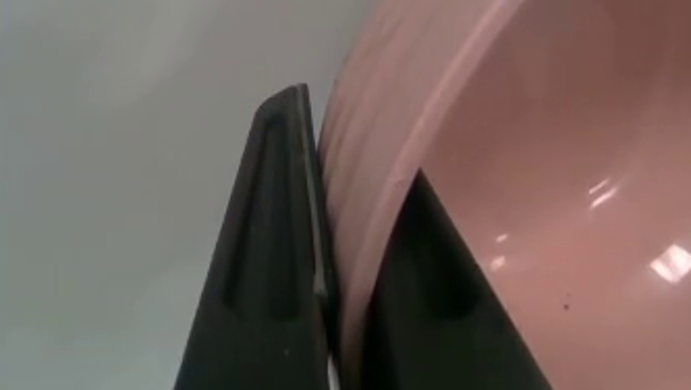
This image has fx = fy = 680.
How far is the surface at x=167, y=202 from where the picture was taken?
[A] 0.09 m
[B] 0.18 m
B
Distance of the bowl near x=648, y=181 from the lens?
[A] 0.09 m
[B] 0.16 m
B
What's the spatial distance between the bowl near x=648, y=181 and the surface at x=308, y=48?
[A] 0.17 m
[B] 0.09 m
B
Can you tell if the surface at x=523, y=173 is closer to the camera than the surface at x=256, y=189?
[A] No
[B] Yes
A
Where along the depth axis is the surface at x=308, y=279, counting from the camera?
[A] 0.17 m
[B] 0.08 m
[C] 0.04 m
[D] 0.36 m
B
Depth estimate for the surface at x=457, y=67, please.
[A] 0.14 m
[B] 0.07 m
B
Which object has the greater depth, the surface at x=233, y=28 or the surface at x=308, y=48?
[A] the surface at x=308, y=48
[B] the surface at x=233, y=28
A
